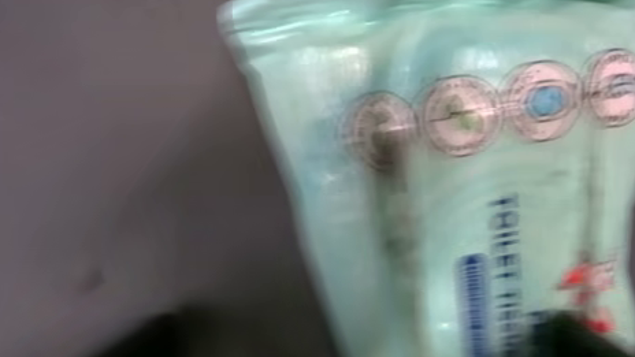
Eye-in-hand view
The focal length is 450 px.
<question>Between the pale green tissue packet at [501, 207] and point [238, 344], how far is it?</question>
<answer>roughly 6.0 cm</answer>
<question>please estimate depth for the pale green tissue packet at [501, 207]</question>
<answer>roughly 7.9 cm</answer>
<question>Point [238, 344] — depth?</question>
<answer>roughly 9.5 cm</answer>
<question>Give me the depth of point [41, 318].</question>
<answer>roughly 9.7 cm</answer>
<question>Find the depth of point [315, 155].</question>
<answer>roughly 8.4 cm</answer>
<question>Estimate how far from the lens point [95, 73] is.</question>
<answer>roughly 8.8 cm</answer>
<question>Camera-to-point [210, 28] range?</question>
<answer>roughly 8.8 cm</answer>
<question>What is the depth value of point [40, 3]?</question>
<answer>roughly 8.5 cm</answer>
